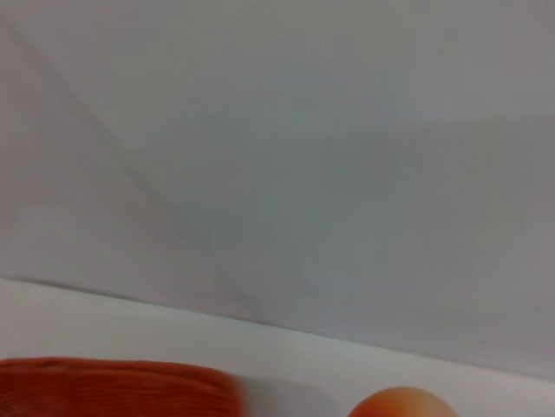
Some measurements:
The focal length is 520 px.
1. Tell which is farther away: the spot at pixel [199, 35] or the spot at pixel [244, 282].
The spot at pixel [244, 282]
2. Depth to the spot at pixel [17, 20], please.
25.0 cm
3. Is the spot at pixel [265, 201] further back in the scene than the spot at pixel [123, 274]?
No
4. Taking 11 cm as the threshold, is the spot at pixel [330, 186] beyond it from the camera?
Yes
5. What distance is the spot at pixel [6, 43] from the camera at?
26.6 cm
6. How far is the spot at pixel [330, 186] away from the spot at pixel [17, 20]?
17.0 cm
